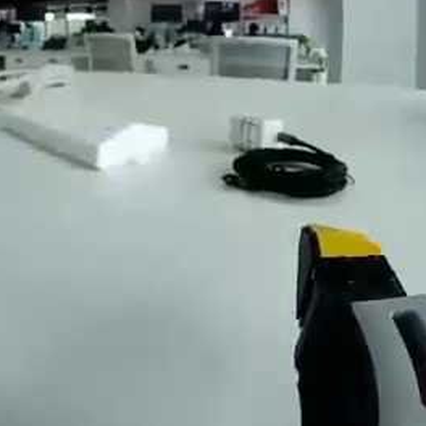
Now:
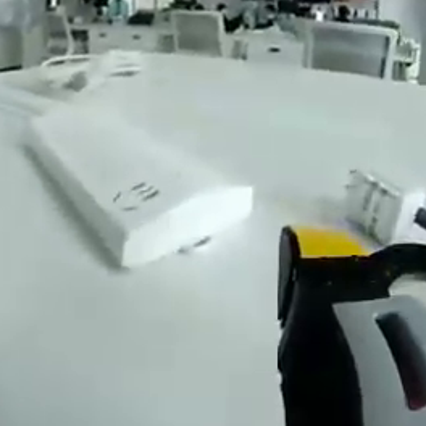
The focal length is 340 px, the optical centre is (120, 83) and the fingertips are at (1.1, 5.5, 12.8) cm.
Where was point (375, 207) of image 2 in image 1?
[247, 133]
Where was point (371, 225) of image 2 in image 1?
[248, 145]
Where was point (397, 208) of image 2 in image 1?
[260, 131]
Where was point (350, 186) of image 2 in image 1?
[231, 125]
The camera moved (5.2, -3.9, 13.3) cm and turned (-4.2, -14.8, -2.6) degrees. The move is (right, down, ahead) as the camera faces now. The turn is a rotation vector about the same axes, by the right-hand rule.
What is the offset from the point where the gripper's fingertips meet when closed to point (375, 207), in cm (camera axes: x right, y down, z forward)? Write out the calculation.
In image 1: (247, 133)
Lens distortion: too large to triangulate
Estimated depth: about 15.3 cm
Right of the camera: about 15.4 cm
Down from the camera: about 7.5 cm
From the fingertips = (right, down, depth) - fingertips = (15.4, 7.5, 15.3) - (1.1, 5.5, 12.8) = (14.3, 2.0, 2.5) cm
If I closed now, would that point be between the fingertips? no
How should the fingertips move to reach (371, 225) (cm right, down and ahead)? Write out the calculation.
In image 1: (248, 145)
Lens distortion: too large to triangulate
Estimated depth: about 15.3 cm
Right of the camera: about 15.4 cm
Down from the camera: about 8.7 cm
From the fingertips = (right, down, depth) - fingertips = (15.4, 8.7, 15.3) - (1.1, 5.5, 12.8) = (14.3, 3.2, 2.5) cm
If I closed now, would that point be between the fingertips? no
